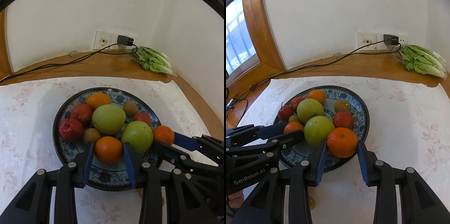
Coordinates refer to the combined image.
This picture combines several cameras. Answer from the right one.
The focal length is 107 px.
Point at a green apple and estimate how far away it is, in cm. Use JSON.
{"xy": [319, 129], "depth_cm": 12.7}
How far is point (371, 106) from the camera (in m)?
0.20
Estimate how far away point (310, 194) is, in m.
0.11
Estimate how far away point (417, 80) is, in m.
0.25
